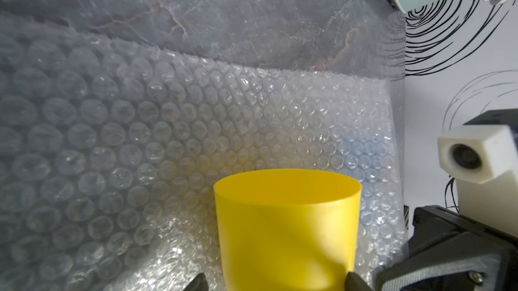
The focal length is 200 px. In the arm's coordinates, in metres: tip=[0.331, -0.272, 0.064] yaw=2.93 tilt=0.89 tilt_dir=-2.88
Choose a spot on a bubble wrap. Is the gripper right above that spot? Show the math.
Bubble wrap: pixel (124, 123)
Spot straight below the gripper: (275, 277)
Error right in the picture ≈ -0.044 m
Error up in the picture ≈ 0.069 m
Picture right, in the arm's axes = (cos(yaw), sin(yaw)) = (cos(2.93), sin(2.93)) = (-0.978, 0.210)
Picture up, in the arm's axes = (-sin(yaw), cos(yaw)) = (-0.210, -0.978)
Move = error right · picture right + error up · picture up = -0.044 · (-0.978, 0.210) + 0.069 · (-0.210, -0.978) = (0.029, -0.077) m
Goal = tip + move = (0.331, -0.272) + (0.029, -0.077) = (0.360, -0.349) m
Distance to move = √(0.029² + (-0.077)²) = 0.082 m
Lined up (within 0.02 m)? 0.082 ≥ 0.02, so no
